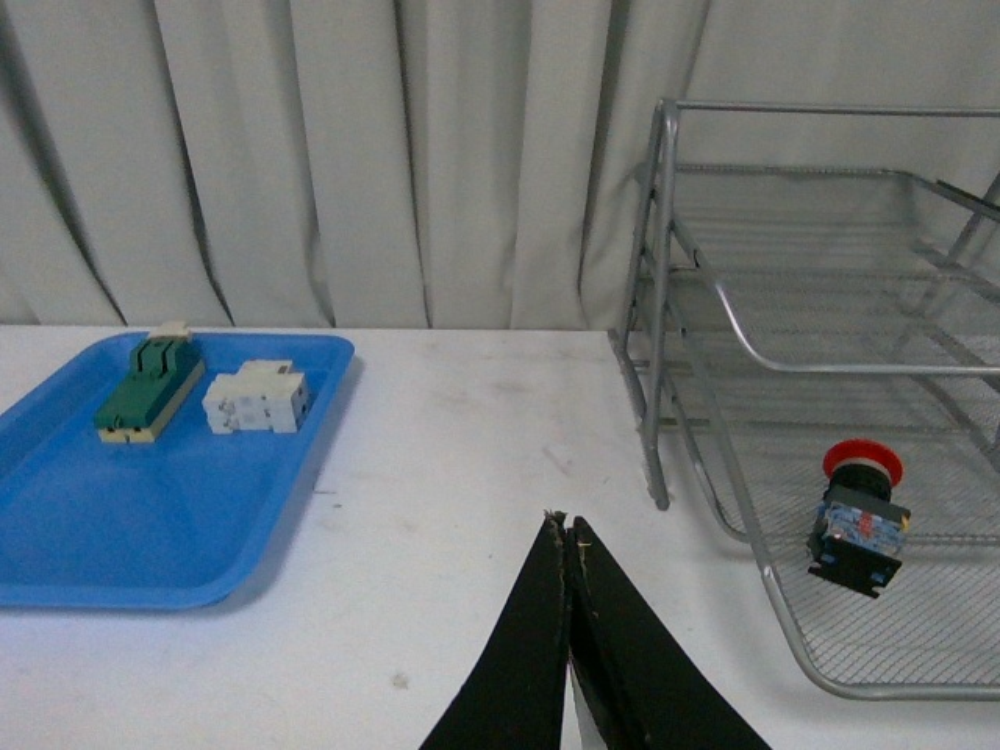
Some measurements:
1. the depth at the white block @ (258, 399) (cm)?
52 cm
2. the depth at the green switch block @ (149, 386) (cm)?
55 cm
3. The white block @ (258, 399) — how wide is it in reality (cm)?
8 cm
